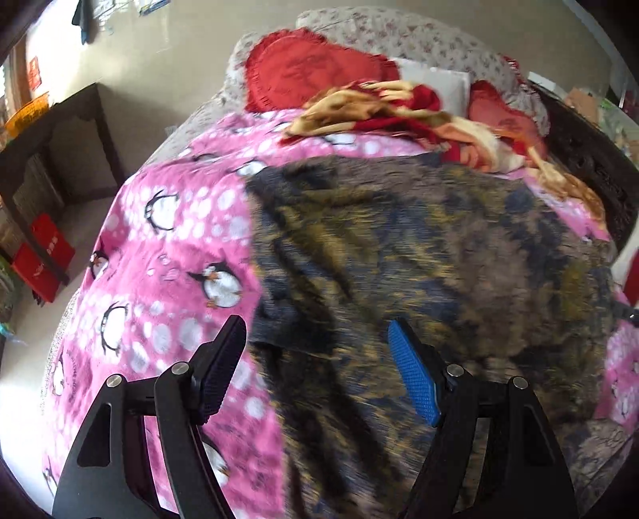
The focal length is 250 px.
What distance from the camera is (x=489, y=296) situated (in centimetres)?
17.9

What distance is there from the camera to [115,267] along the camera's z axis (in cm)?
21.1

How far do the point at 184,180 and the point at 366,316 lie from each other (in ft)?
0.786

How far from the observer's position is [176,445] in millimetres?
41

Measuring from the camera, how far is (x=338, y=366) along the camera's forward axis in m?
0.164

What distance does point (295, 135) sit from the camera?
10.64 inches

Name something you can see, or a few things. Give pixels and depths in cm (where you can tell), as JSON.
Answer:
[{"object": "pink penguin blanket", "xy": [168, 248], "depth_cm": 21.3}, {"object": "bed", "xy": [60, 383]}]

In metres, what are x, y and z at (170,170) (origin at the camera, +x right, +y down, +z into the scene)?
(-0.181, -0.114, 0.251)

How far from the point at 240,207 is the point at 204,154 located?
179 mm

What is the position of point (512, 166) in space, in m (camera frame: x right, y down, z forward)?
(0.349, -0.170, 0.308)

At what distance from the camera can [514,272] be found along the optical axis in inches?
7.41

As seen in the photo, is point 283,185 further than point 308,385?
Yes

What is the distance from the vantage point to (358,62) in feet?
1.618

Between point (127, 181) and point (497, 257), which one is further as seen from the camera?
point (127, 181)

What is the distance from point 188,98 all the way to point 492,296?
4.520ft

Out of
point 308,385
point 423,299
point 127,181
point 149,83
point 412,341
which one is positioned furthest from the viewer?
point 149,83

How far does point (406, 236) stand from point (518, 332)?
0.472ft

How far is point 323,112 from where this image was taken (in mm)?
268
